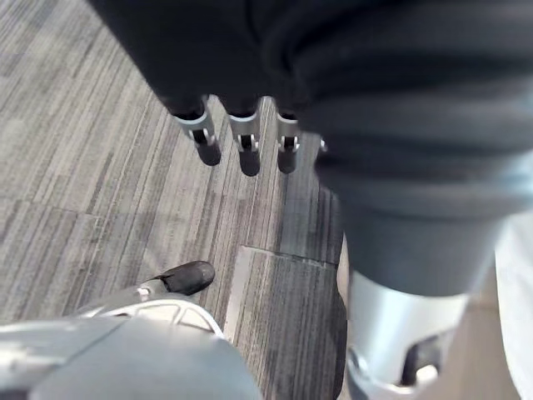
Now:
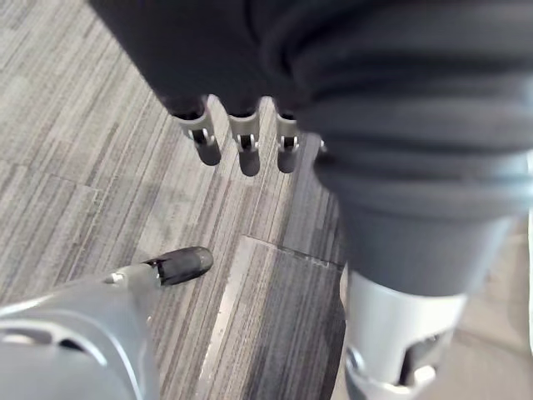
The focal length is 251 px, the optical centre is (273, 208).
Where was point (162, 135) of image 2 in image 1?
[155, 160]
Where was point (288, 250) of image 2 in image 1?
[286, 255]
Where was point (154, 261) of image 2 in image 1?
[159, 278]
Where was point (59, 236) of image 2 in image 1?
[65, 264]
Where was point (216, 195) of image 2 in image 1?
[211, 210]
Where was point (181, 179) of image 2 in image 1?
[176, 199]
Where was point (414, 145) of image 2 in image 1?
on the gripper
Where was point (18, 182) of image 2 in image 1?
[22, 218]
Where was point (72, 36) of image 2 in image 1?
[62, 77]
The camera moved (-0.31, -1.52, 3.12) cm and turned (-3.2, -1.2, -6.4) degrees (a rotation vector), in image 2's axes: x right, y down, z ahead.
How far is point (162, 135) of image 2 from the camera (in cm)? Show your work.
In image 1: (155, 160)
Lens distortion: small
With the camera's turn undone = (155, 160) rotated by (3.2, 1.2, 6.4) degrees = (167, 133)
Disparity in x = 167 − 162 = 5 px, too small to triangulate
Estimated depth ≈ 54.5 cm
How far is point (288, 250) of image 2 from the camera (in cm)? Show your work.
In image 1: (286, 255)
Lens distortion: small
With the camera's turn undone = (286, 255) rotated by (3.2, 1.2, 6.4) degrees = (287, 242)
Disparity in y = 242 − 250 = -8 px, too small to triangulate
Estimated depth ≈ 58.4 cm
